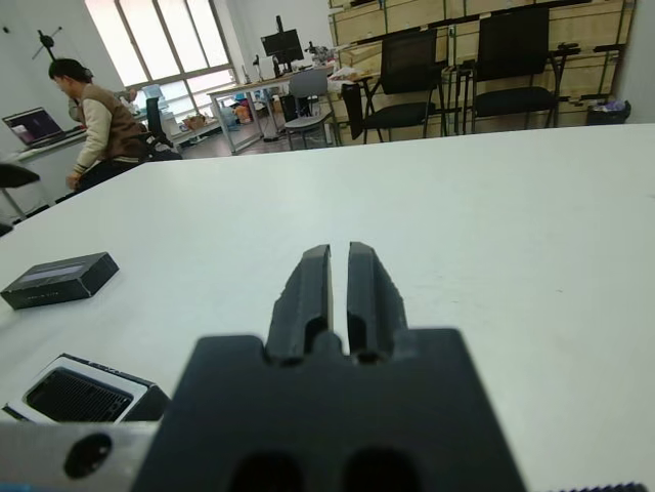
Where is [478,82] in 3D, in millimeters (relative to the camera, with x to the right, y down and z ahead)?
(1083, -1390, 2328)

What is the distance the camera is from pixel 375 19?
2.665m

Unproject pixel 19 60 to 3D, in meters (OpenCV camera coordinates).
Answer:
(-3.119, -1.983, 2.780)

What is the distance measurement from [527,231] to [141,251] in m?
0.459

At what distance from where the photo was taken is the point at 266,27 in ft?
13.814

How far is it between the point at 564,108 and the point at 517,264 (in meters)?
2.773

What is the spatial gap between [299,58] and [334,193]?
4.343 m

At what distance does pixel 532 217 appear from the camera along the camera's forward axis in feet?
0.981

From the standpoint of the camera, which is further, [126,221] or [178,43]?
[178,43]

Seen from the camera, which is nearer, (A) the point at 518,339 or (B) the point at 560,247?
(A) the point at 518,339

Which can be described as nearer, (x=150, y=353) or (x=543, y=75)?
(x=150, y=353)

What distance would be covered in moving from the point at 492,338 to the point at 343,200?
278 mm

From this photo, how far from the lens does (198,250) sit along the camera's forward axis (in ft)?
1.248

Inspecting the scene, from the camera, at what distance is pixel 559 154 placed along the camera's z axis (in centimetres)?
40.6

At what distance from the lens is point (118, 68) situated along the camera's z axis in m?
3.663

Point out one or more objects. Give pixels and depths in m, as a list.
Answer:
- lid [60,276]: 0.333 m
- seated person [97,134]: 2.063 m

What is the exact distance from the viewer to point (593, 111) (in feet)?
6.973

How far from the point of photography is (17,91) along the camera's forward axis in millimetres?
2794
